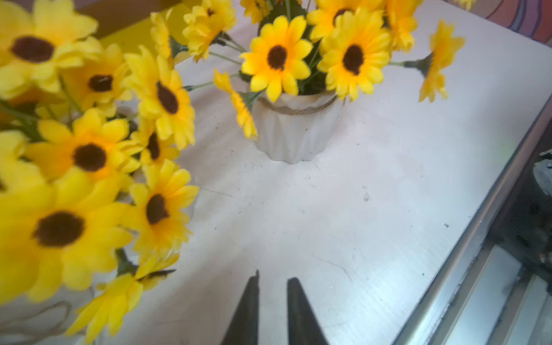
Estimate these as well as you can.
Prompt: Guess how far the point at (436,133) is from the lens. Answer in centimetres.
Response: Its depth is about 24.3cm.

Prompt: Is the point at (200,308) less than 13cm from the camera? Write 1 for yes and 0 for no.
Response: 0

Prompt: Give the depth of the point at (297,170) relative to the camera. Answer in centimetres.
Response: About 21.7cm.

